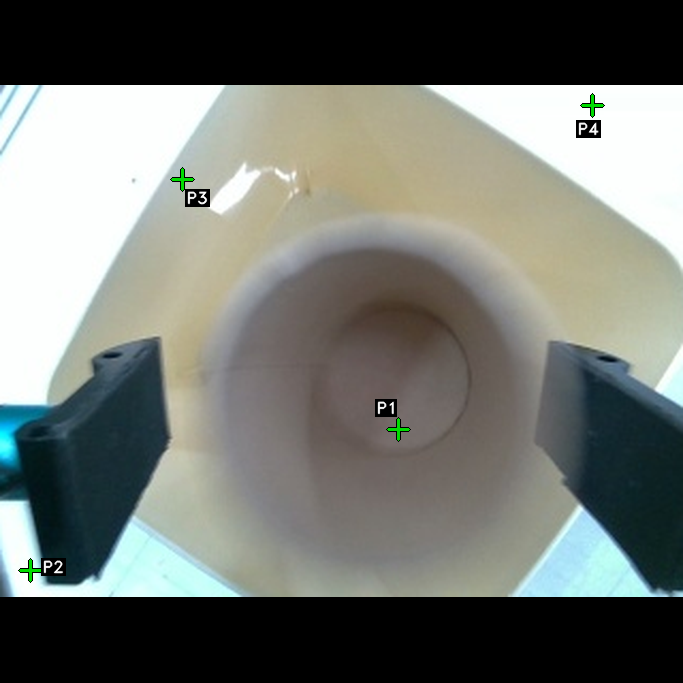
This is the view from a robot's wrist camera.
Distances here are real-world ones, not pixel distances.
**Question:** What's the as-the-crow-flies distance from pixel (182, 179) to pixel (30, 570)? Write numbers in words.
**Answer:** Twenty-eight centimetres.

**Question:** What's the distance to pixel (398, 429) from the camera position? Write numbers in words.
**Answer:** Twenty-eight centimetres.

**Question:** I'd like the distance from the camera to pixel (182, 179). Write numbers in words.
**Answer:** Fourteen centimetres.

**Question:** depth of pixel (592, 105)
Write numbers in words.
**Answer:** Twenty-seven centimetres.

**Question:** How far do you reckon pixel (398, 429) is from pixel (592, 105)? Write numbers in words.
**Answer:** Twenty-two centimetres.

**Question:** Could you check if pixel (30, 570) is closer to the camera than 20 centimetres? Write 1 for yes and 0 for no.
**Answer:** 0

